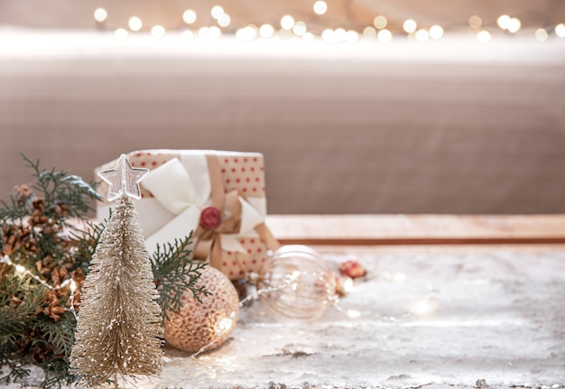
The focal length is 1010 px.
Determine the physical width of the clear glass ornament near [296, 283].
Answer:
about 3.2 inches
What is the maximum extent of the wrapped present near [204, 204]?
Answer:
about 7.9 inches
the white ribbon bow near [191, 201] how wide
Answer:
about 5.2 inches
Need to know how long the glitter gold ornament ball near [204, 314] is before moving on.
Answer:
about 3.2 inches
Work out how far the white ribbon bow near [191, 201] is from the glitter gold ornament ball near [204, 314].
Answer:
about 6.4 inches
